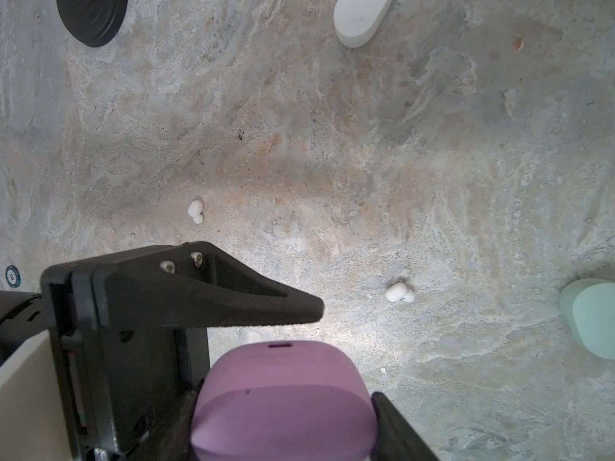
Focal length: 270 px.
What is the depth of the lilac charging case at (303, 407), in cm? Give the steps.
Actual span: about 5.3 cm
Opposite edges: (195, 407), (373, 407)
Span in pixels = 373 - 195 = 178 px
Depth = focal length * actual span / span in pixels = 270 * 5.3 / 178 = 8.0 cm
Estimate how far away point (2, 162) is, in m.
0.475
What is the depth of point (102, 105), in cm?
37.9
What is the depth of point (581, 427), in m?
0.242
